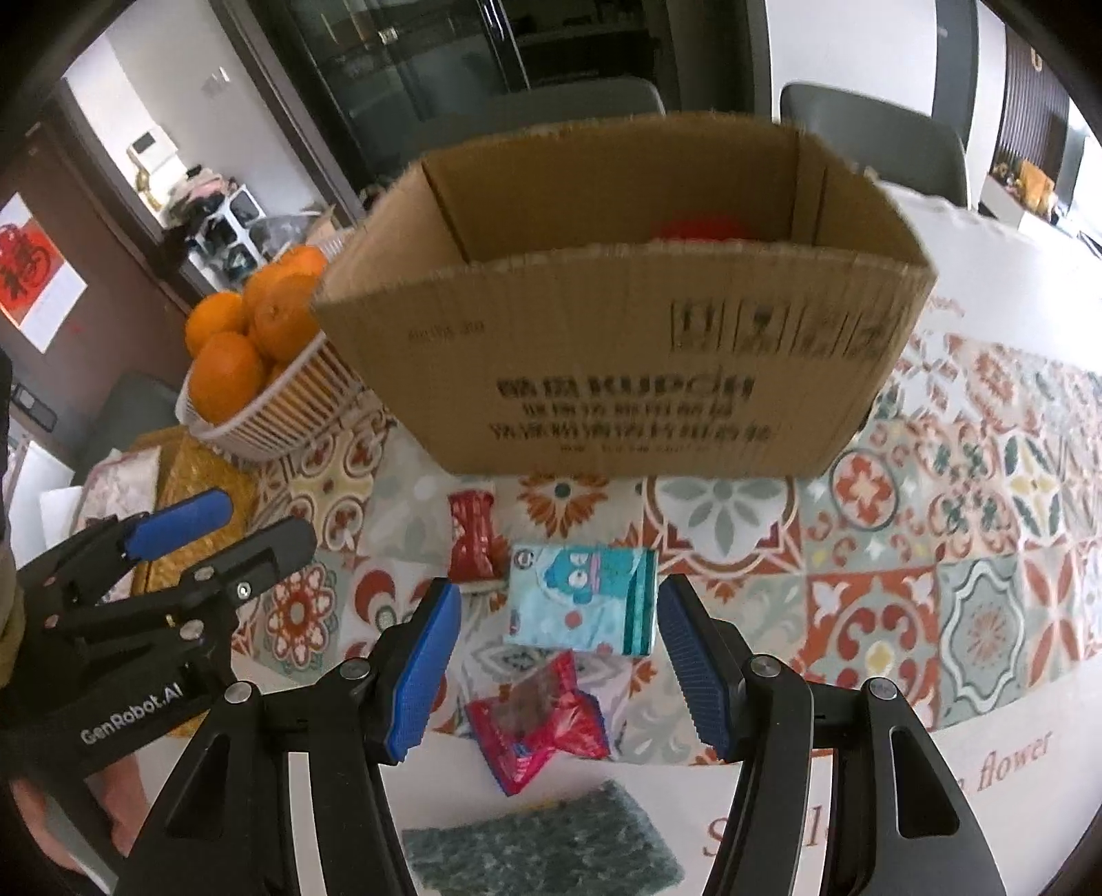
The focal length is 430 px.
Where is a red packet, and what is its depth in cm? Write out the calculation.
Pixel: (472, 542)
Endpoints: (469, 489), (472, 581)
Apparent size = sqrt((472 - 469)**2 + (581 - 489)**2) = 92 px
Actual size ~ 5.2 cm
Distance from the camera = focal length * actual size / apparent size = 430 * 5.2 / 92 = 24.3 cm
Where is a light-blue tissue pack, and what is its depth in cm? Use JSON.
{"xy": [583, 597], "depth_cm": 19.0}
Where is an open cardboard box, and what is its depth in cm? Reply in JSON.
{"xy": [620, 373], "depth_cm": 15.2}
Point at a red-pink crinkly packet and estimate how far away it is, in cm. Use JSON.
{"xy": [538, 724], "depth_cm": 16.6}
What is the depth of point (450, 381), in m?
0.170
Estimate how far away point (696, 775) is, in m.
0.162
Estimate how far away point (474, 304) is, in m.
0.128
